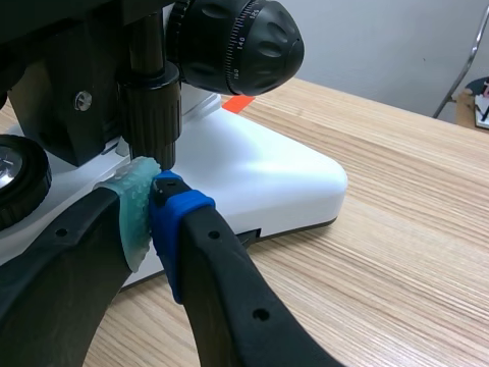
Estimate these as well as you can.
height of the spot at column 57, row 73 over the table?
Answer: around 0.129 meters
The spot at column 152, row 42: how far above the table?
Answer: around 0.147 meters
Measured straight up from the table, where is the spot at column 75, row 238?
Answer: around 0.137 meters
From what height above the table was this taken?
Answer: around 0.207 meters
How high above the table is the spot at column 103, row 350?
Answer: around 0.000 meters
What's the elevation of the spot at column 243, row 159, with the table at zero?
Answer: around 0.054 meters
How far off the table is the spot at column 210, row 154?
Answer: around 0.057 meters
